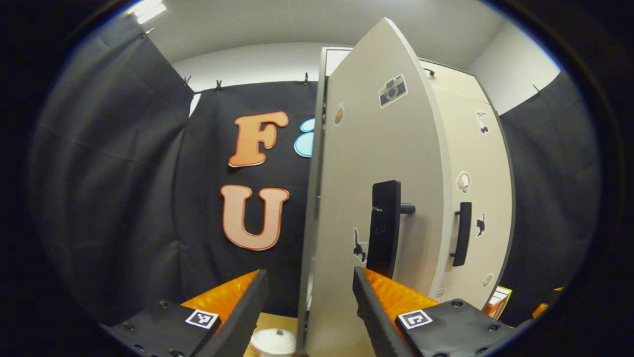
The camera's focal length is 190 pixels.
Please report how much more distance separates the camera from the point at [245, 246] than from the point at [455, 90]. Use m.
0.418 m more distance.
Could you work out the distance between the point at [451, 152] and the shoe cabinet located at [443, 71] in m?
They're about 0.302 m apart.
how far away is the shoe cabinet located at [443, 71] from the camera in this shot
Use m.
It's 0.378 m away.
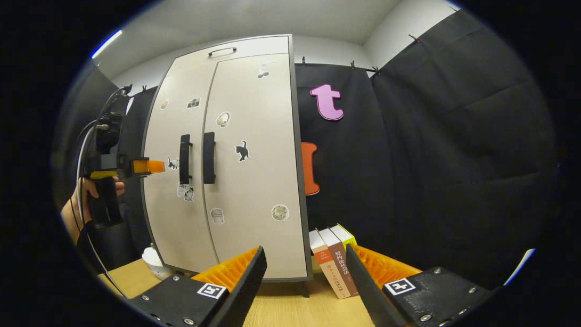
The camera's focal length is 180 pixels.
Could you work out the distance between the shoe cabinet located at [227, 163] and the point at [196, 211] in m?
They're about 0.182 m apart.
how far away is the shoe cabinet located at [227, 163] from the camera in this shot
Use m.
It's 0.425 m away.
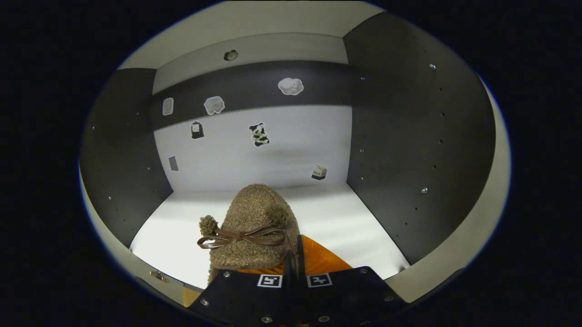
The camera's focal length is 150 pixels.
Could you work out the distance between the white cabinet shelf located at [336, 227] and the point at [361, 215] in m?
They're about 0.061 m apart.
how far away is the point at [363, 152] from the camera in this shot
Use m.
It's 0.261 m away.
